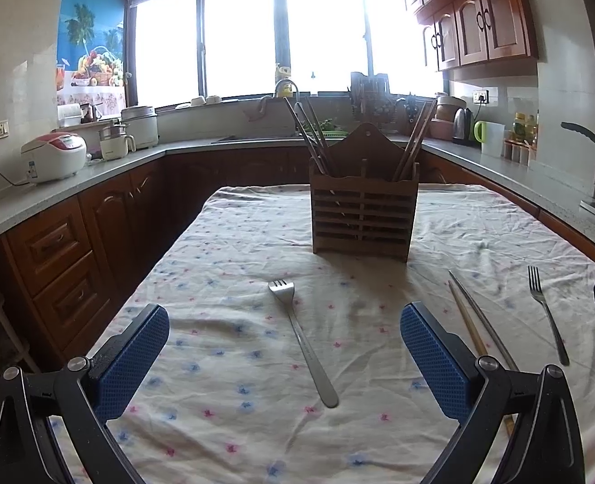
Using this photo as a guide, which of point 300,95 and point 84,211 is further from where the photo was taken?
point 300,95

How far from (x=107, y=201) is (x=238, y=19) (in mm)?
1764

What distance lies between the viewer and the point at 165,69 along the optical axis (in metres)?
1.829

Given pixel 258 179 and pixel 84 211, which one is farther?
pixel 258 179

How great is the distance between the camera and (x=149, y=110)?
1548 mm

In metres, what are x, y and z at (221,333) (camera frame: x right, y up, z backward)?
(-0.075, -0.092, -0.264)

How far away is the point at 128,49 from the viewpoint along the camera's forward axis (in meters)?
1.657

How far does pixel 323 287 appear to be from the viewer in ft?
1.093

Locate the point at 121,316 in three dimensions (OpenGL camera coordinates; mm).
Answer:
(-204, -91, -273)

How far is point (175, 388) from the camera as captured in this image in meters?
0.198

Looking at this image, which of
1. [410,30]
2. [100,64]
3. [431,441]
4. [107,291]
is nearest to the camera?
[431,441]

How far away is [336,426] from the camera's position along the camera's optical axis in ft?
0.567

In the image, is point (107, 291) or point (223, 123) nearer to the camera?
point (107, 291)

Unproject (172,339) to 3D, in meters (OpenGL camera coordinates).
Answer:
(-0.124, -0.100, -0.250)

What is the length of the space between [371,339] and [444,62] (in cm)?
180.7

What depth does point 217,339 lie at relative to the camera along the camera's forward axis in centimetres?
25.6

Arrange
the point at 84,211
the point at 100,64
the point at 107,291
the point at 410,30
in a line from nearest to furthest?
1. the point at 84,211
2. the point at 107,291
3. the point at 100,64
4. the point at 410,30

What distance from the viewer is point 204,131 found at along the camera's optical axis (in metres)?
1.870

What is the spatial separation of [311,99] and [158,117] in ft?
3.938

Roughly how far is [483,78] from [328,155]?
170.8 cm

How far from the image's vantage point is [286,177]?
4.762 ft

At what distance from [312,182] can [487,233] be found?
35.7cm

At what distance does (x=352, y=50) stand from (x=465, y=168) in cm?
144.2
